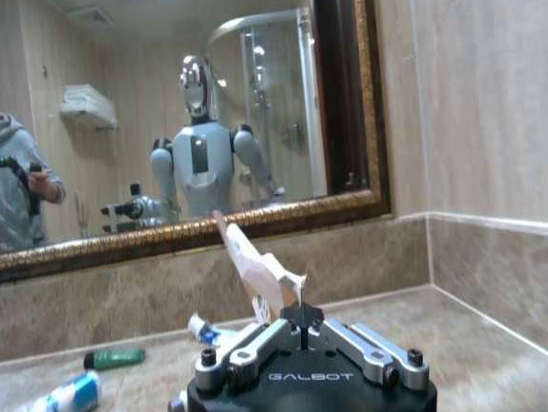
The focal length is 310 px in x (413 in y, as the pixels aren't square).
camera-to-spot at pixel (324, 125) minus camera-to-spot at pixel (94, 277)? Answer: 1060 millimeters.
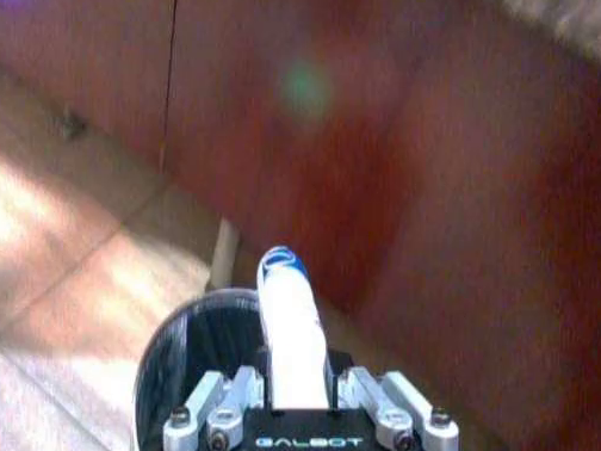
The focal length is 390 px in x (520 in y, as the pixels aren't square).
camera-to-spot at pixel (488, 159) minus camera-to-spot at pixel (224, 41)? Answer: -72 millimeters.
